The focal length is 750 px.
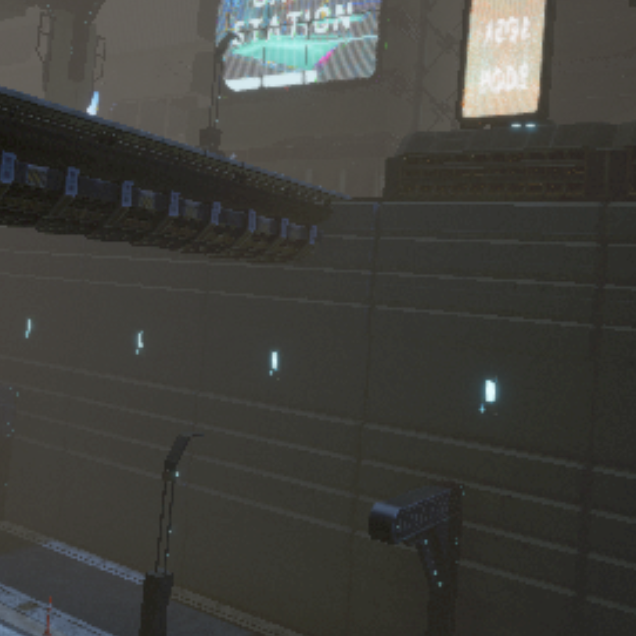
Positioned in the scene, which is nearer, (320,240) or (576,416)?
(576,416)

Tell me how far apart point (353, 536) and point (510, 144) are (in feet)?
36.8

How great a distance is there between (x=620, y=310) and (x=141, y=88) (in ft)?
127

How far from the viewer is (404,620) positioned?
1984 cm

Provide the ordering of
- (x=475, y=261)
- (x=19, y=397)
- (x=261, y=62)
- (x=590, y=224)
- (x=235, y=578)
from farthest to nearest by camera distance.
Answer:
(x=261, y=62) > (x=19, y=397) > (x=235, y=578) > (x=475, y=261) > (x=590, y=224)

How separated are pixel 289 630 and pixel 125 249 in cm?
1310

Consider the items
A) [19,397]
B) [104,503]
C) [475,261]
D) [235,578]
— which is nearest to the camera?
[475,261]

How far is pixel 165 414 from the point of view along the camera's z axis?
24806 millimetres

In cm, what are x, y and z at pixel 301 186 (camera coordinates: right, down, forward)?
(-42, -355, 1970)

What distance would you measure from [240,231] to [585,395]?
29.7 feet

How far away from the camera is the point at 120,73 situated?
49.0 m

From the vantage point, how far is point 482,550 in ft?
60.6

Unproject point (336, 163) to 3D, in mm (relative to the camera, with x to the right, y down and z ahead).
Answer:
(881, -7203, 33918)

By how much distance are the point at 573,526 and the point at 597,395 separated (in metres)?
2.99

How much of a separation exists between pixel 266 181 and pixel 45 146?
716 cm

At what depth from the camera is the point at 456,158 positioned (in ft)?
64.5

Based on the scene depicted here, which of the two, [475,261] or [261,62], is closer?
[475,261]

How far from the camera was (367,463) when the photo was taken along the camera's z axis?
20330 mm

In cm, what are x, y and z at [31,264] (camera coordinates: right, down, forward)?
(-1085, -216, 2872)

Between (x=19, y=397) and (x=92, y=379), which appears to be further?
(x=19, y=397)

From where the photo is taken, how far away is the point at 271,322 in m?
22.3

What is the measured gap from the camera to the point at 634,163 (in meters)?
17.0

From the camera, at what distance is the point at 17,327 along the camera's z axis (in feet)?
96.3
